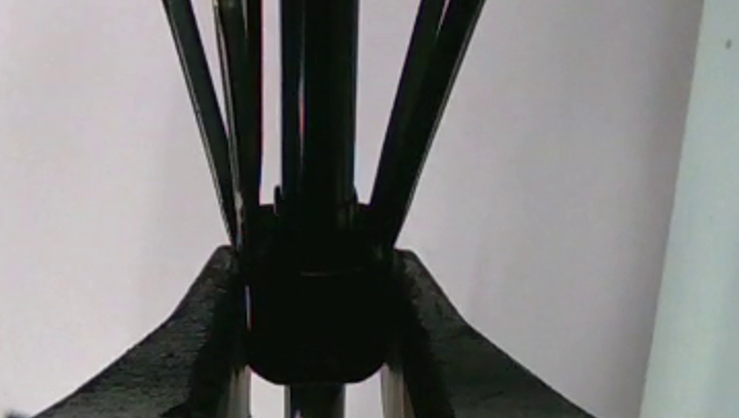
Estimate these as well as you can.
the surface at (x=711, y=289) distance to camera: 71.6 centimeters
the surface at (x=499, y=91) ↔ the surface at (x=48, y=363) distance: 45.9 centimeters
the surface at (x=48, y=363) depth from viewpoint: 72.5 centimeters
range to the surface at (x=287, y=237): 12.8 centimeters
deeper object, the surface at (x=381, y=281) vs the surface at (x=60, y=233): the surface at (x=60, y=233)
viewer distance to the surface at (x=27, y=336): 72.1 centimeters
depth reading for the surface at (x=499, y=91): 81.4 centimeters
